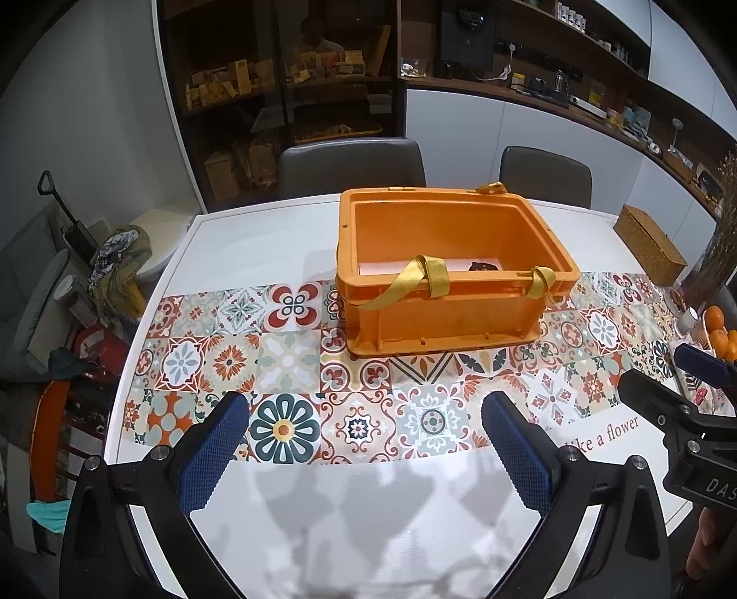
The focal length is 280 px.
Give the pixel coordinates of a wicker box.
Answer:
[650,244]

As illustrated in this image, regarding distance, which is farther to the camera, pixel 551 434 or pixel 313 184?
pixel 313 184

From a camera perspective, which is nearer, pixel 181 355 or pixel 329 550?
pixel 329 550

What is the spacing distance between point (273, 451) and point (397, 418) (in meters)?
0.158

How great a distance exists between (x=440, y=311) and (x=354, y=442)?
0.607ft

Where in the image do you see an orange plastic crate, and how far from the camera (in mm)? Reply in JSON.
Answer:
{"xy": [442, 318], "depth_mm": 340}

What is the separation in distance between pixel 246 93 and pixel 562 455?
1220mm

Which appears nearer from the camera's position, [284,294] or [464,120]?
[284,294]

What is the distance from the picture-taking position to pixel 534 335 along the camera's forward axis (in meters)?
0.373

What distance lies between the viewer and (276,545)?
23.1 centimetres

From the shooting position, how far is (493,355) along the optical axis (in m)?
0.377

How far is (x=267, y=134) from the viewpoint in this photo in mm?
1015

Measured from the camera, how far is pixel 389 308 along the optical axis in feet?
1.030

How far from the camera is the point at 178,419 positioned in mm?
321

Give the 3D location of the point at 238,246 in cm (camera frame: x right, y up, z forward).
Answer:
(-26.7, 14.1, 54.7)

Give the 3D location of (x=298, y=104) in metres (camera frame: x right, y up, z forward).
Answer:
(-0.322, 1.013, 1.072)

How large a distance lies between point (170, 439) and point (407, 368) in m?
0.354

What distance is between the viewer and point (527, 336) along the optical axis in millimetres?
373

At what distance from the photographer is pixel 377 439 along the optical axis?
314 millimetres
